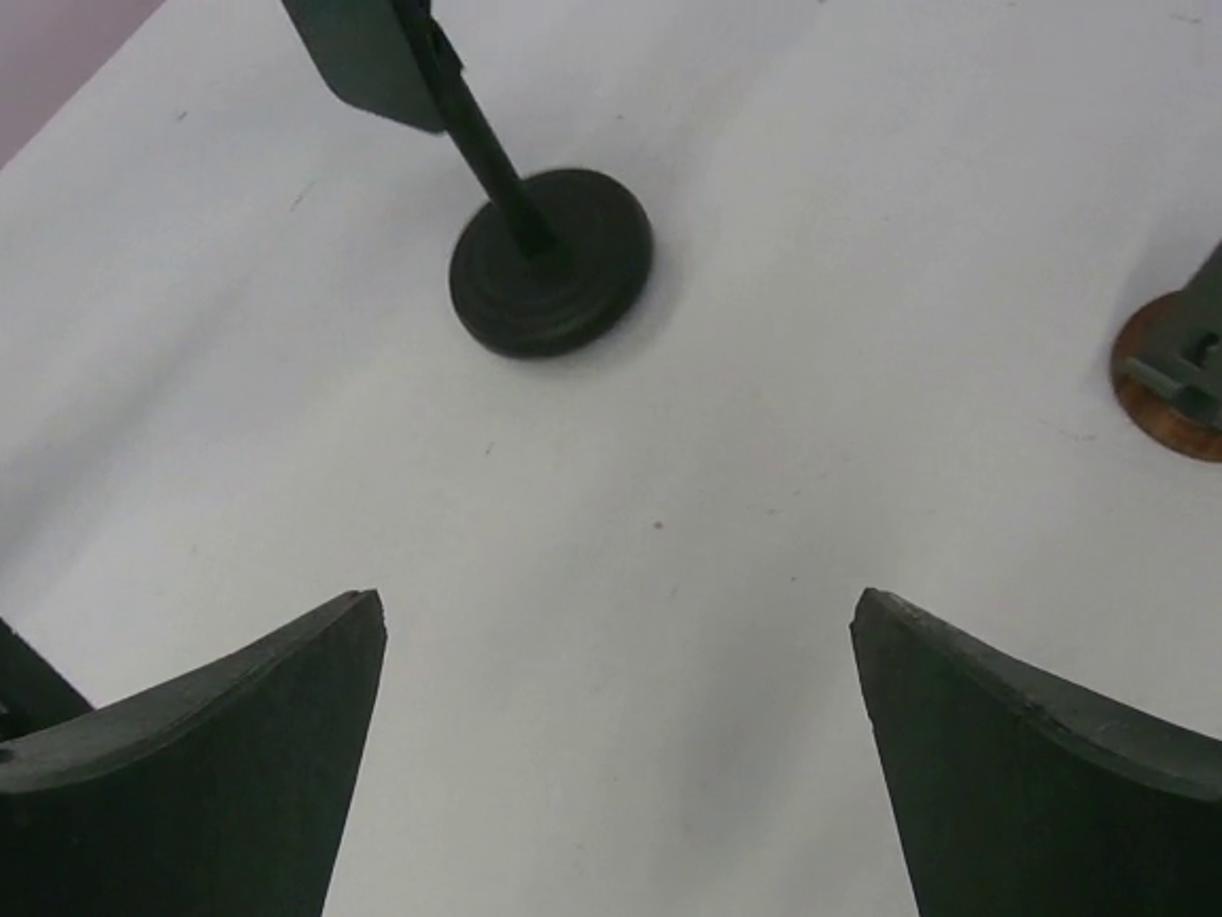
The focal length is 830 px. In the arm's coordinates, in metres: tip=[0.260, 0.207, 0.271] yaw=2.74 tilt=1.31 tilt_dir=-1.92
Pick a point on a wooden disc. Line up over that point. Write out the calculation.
Wooden disc: at (1157, 419)
Where the gripper would land: (726, 772)
Offset right in the picture: about 0.213 m
Offset up in the picture: about 0.155 m
Picture right, in the arm's axes = (cos(yaw), sin(yaw)) = (cos(2.74), sin(2.74)) = (-0.920, 0.391)
Picture up, in the arm's axes = (-sin(yaw), cos(yaw)) = (-0.391, -0.920)
Move = offset right * picture right + offset up * picture up = 0.213 * (-0.920, 0.391) + 0.155 * (-0.391, -0.920) = (-0.257, -0.059) m
New position = tip + move = (0.260, 0.207) + (-0.257, -0.059) = (0.003, 0.148) m
Distance to move = sqrt((-0.257)^2 + (-0.059)^2) = 0.264 m
Lined up before moving (within 0.02 m)? 0.264 >= 0.02, so no
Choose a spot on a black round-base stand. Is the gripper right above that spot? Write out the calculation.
Black round-base stand: at (539, 302)
Where the gripper would land: (726, 772)
Offset right in the picture: about -0.087 m
Offset up in the picture: about 0.242 m
Picture right, in the arm's axes = (cos(yaw), sin(yaw)) = (cos(2.74), sin(2.74)) = (-0.920, 0.391)
Picture up, in the arm's axes = (-sin(yaw), cos(yaw)) = (-0.391, -0.920)
Move = offset right * picture right + offset up * picture up = -0.087 * (-0.920, 0.391) + 0.242 * (-0.391, -0.920) = (-0.015, -0.257) m
New position = tip + move = (0.260, 0.207) + (-0.015, -0.257) = (0.245, -0.050) m
Distance to move = sqrt((-0.015)^2 + (-0.257)^2) = 0.257 m
Lined up (within 0.02 m)? 0.257 >= 0.02, so no
